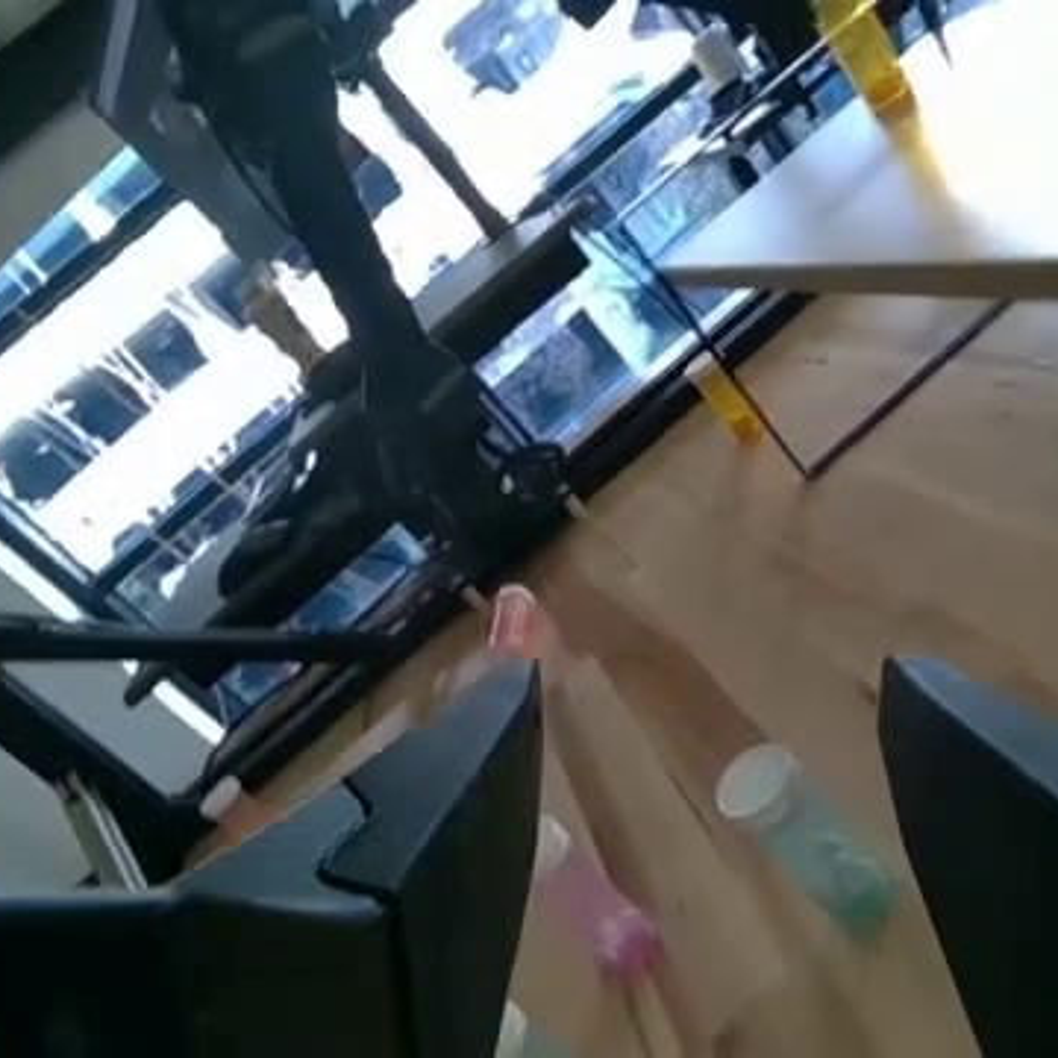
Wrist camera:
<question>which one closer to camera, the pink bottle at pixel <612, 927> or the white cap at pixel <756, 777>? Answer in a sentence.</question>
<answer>The nearer to the camera, of the pink bottle at pixel <612, 927> and the white cap at pixel <756, 777>, is the white cap.</answer>
